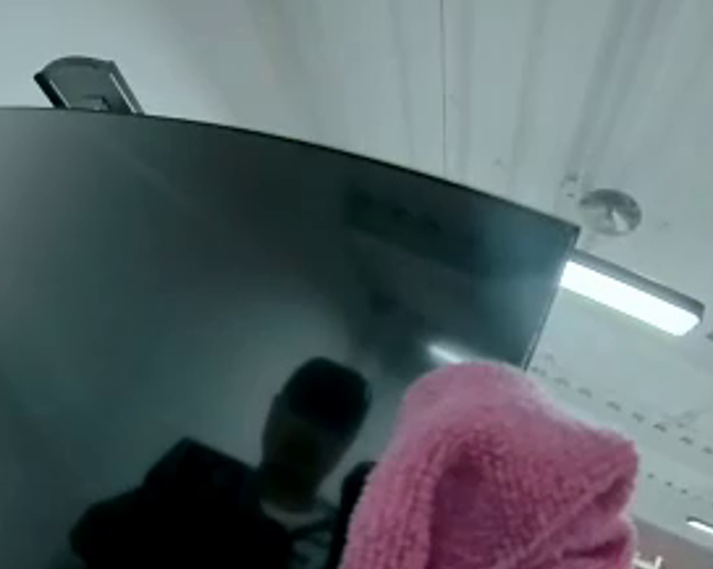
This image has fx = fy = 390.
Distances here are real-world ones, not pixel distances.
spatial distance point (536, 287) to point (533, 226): 0.02 meters.
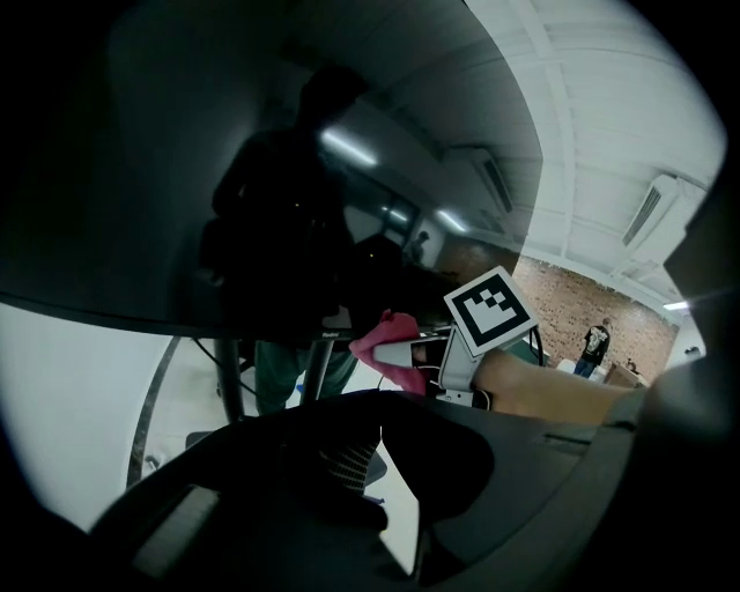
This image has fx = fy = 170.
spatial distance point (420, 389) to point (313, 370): 0.30 meters.
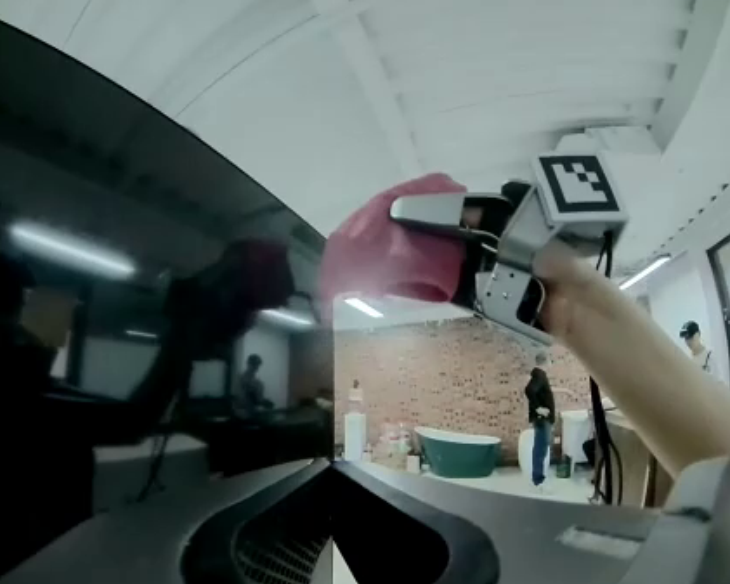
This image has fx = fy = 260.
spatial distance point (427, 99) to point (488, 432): 3.76 meters.
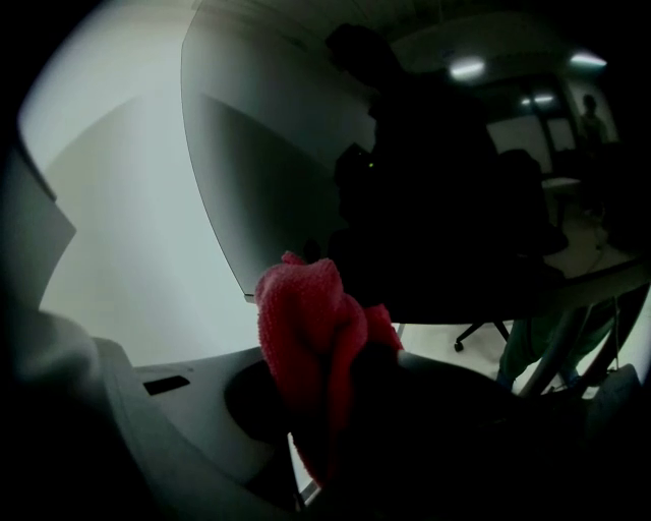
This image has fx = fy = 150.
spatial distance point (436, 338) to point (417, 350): 0.19 meters.
